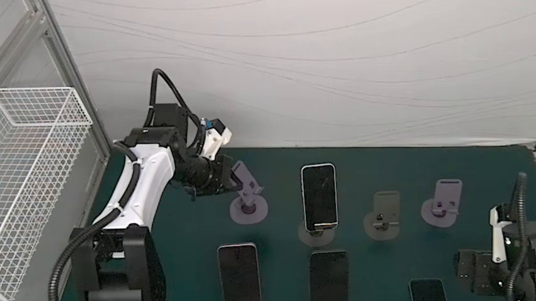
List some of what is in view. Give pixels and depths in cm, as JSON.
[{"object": "pink phone on black stand", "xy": [237, 266], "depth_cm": 84.4}, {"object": "phone on wooden stand", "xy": [329, 268], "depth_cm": 82.5}, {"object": "phone on white stand", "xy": [317, 181], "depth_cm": 98.0}, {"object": "white round phone stand", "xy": [319, 236], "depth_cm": 106.5}, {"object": "grey round phone stand", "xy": [382, 223], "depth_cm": 104.1}]
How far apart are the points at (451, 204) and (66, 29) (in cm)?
94.1
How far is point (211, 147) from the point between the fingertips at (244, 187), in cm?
11.2
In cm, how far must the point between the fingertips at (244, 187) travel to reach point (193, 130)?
16.0
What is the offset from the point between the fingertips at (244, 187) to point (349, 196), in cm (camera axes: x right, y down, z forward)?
22.3, 1.9, 4.9
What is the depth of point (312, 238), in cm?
106.6
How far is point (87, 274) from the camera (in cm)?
55.7
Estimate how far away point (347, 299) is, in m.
0.85
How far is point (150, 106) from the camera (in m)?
0.81
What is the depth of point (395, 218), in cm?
103.7
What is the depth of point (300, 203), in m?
0.99
